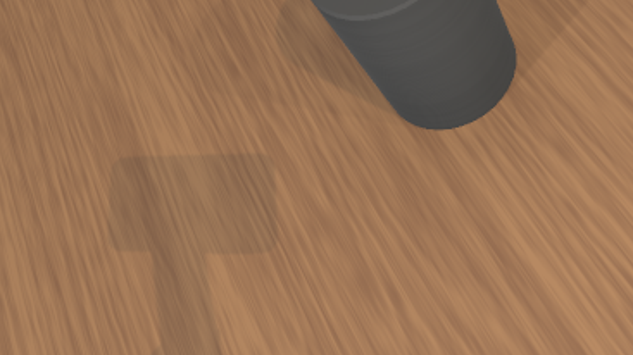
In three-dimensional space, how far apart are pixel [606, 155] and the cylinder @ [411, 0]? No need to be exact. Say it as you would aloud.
seven centimetres

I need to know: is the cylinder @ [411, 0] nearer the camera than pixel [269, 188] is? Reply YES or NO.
YES

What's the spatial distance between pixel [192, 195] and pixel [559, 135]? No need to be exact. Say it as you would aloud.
twelve centimetres

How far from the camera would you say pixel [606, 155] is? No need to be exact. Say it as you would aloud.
nineteen centimetres

